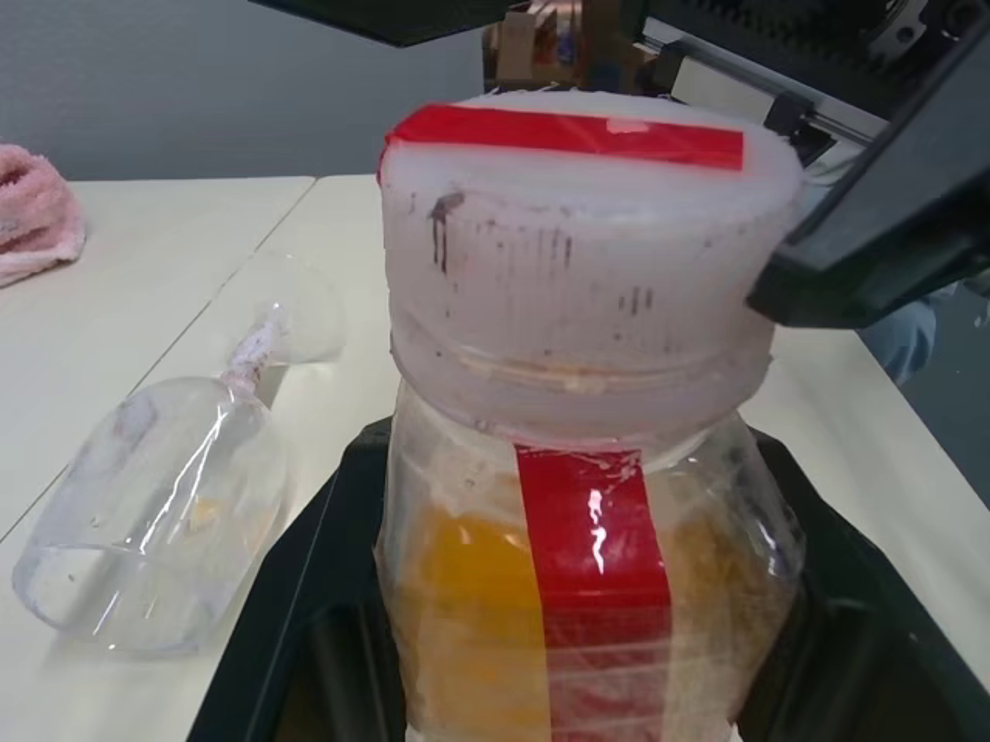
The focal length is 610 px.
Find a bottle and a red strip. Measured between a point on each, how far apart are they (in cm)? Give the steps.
Bottle: at (559, 565), depth ≈ 5.7 cm
Red strip: at (607, 503), depth ≈ 5.8 cm
Gap across the image ≈ 0.7 cm
Depth gap = 5.8 - 5.7 = 0.1 cm
Straight-line distance = √(gap across the image² + depth gap²) = √(0.7² + 0.1²) = 0.7 cm
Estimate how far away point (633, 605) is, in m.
0.06
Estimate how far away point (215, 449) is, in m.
0.21
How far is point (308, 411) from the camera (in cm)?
29.7
